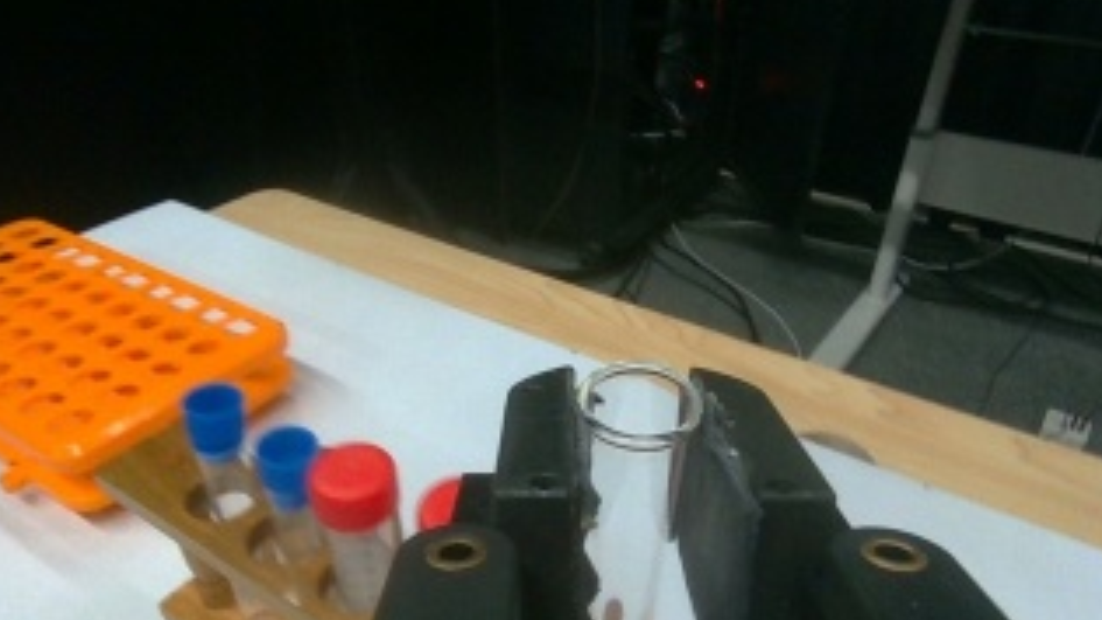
Given a maximum jaw aperture of 4.3 centimeters, is the red cap seen at 351,474 narrow enough to be grasped between the jaws?
Yes.
which way does the red cap seen at 351,474 move in the image to get to the orange rack seen at 47,341, up or down?
Up.
which way must the blue cap seen at 215,404 travel sideways to end up centred in the photo?
Right.
to bring the orange rack seen at 47,341 to the blue cap seen at 215,404, closer to camera or farther from camera?
Closer.
With the camera as the reference point, is the orange rack seen at 47,341 closer or farther than the red cap seen at 351,474?
Farther.
which direction does the red cap seen at 351,474 need to be dragged to reach the orange rack seen at 47,341, right or left?
Left.
